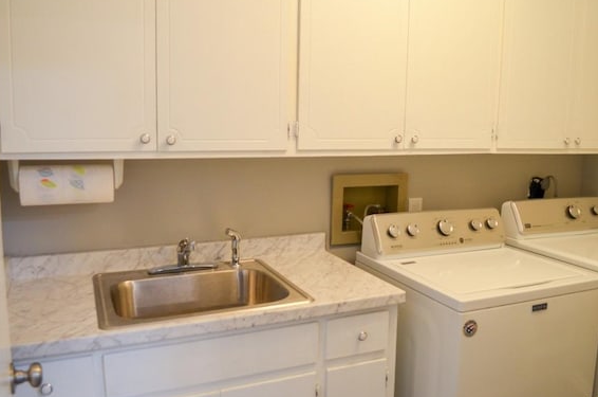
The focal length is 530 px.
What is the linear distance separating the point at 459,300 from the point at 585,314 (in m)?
0.64

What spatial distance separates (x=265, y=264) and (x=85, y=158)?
83 cm

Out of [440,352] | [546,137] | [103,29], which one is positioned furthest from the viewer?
[546,137]

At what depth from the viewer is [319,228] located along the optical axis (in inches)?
95.1

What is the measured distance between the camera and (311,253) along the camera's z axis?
7.74ft

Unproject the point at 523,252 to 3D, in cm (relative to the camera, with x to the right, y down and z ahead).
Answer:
(106, 25, 248)

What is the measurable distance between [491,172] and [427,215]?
0.65m

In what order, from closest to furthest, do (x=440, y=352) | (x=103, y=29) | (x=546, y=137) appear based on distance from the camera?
(x=103, y=29) → (x=440, y=352) → (x=546, y=137)

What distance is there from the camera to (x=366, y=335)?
1.81 metres

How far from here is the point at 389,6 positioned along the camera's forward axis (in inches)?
79.1

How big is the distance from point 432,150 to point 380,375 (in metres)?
0.92

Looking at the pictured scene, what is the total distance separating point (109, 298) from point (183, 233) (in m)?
0.44

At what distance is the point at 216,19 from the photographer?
1.76 metres

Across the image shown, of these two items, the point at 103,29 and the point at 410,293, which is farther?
the point at 410,293

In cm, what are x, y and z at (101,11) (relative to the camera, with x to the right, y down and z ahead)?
(-60, -57, 162)

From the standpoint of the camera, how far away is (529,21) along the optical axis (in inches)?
90.6

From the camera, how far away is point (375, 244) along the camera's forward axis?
89.7 inches

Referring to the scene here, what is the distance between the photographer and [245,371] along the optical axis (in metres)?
1.66

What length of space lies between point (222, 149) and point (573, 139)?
1711 mm

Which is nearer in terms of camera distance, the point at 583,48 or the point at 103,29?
the point at 103,29

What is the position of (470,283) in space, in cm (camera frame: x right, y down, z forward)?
(65, 32, 199)

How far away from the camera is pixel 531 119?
7.84 feet

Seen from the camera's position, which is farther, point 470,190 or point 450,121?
point 470,190
